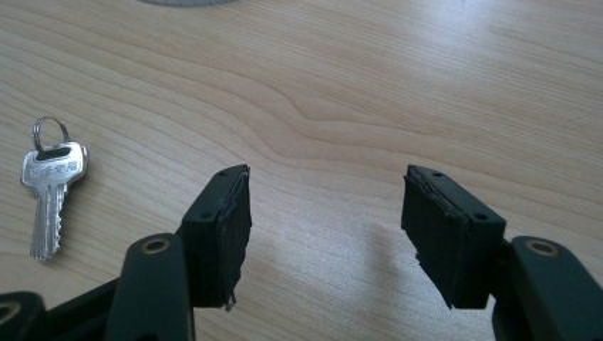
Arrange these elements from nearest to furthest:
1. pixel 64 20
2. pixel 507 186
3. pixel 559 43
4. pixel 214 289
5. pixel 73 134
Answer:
1. pixel 214 289
2. pixel 507 186
3. pixel 73 134
4. pixel 559 43
5. pixel 64 20

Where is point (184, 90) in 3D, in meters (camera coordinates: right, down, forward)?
(-0.064, -0.044, 0.168)

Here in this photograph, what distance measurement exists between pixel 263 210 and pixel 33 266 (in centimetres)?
9.6

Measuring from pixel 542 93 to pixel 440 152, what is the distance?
70 millimetres

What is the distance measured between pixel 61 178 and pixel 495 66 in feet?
0.731

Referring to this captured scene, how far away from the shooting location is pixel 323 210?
0.133 m

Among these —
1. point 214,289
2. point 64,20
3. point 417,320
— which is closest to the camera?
point 214,289

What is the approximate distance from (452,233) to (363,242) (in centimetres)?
5.8

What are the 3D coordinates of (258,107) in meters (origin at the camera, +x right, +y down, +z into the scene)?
(-0.022, -0.033, 0.161)

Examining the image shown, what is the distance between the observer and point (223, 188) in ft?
0.270

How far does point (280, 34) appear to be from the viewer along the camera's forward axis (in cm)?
18.8

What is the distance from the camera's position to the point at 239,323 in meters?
0.113

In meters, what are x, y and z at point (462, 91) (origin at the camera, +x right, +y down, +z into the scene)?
(0.085, -0.041, 0.162)

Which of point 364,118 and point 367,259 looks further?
point 364,118

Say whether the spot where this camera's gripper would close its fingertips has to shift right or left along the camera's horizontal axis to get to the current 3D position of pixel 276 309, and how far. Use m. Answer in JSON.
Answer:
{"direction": "left", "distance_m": 0.018}

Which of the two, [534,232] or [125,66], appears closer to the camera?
[534,232]

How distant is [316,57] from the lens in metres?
0.177

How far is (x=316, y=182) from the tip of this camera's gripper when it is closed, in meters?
0.027

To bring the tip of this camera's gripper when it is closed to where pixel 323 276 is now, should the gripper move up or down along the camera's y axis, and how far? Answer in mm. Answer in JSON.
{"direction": "down", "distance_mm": 35}

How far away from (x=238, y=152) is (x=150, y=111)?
2.21 inches

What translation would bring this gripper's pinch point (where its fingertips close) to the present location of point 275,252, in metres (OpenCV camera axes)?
(-0.019, 0.027, 0.012)

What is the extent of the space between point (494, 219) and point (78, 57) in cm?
22.5

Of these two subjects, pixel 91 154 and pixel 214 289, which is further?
pixel 91 154

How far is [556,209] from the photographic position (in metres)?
0.130

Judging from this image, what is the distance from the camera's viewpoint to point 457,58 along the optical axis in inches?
6.83

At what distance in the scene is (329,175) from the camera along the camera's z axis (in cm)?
14.1

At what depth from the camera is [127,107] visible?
16.4 cm
